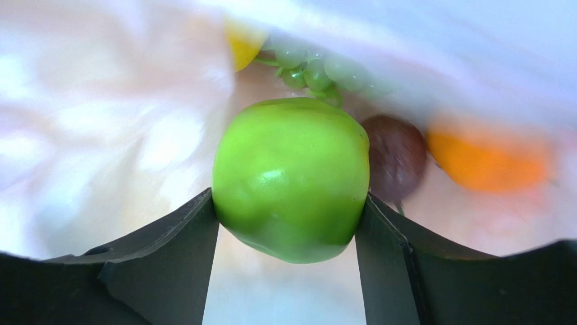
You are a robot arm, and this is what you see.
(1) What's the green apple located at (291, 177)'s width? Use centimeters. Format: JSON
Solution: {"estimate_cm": 6.5}
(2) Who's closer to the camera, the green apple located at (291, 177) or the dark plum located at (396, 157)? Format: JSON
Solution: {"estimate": "green apple"}
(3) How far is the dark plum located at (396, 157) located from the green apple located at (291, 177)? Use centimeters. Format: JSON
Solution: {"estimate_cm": 11.2}
